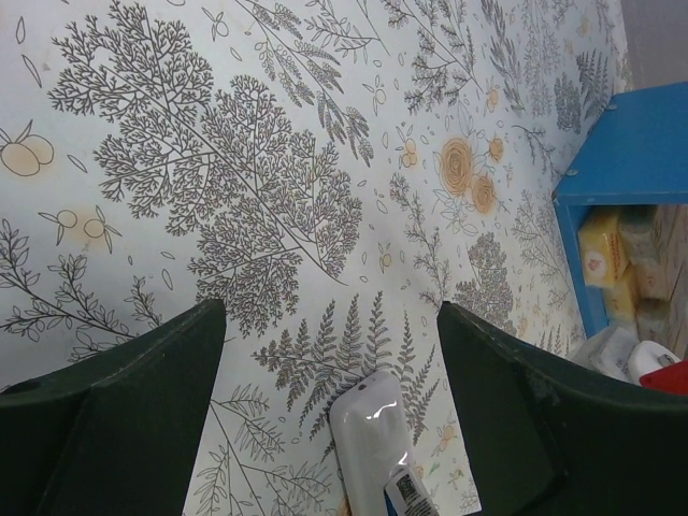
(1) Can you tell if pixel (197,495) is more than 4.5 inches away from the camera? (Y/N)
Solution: Y.
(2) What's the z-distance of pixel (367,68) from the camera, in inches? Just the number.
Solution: 9.0
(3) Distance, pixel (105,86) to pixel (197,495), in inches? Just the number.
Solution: 6.8
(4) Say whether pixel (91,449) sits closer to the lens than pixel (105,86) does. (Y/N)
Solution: Y.
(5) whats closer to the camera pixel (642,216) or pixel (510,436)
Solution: pixel (510,436)
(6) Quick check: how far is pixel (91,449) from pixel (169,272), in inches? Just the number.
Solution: 4.2
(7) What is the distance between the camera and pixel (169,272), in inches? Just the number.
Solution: 6.7
